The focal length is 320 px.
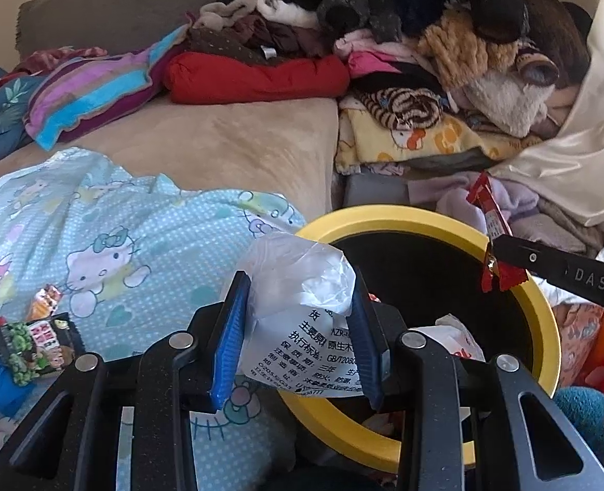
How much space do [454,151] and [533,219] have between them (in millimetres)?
341

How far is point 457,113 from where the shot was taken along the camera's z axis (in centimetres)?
80.1

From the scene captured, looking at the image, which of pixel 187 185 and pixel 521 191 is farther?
pixel 521 191

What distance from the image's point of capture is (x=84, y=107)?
56.9 centimetres

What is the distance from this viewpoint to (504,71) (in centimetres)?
62.9

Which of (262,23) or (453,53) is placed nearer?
(453,53)

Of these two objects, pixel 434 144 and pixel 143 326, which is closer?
pixel 143 326

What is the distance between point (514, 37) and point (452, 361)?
0.881 m

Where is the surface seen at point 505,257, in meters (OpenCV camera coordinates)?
(0.138, 0.012, 0.186)

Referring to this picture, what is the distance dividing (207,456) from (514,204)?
2.253 ft

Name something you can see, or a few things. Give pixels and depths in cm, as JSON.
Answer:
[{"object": "red wrapper", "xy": [488, 207], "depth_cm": 22.2}, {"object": "yellow-rimmed black bin", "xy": [398, 215], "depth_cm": 33.9}, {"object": "crumpled white plastic bag", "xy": [293, 258], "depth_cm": 11.9}, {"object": "light blue cartoon blanket", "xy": [112, 238], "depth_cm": 32.1}]

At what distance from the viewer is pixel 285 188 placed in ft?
1.536

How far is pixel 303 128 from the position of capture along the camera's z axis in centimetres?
64.7

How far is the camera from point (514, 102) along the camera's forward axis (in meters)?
0.641

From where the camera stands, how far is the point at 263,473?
196mm

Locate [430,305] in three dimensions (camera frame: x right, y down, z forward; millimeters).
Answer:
(157, 77, 369)

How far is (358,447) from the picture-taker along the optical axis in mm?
154

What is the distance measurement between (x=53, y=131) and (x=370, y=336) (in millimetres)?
739
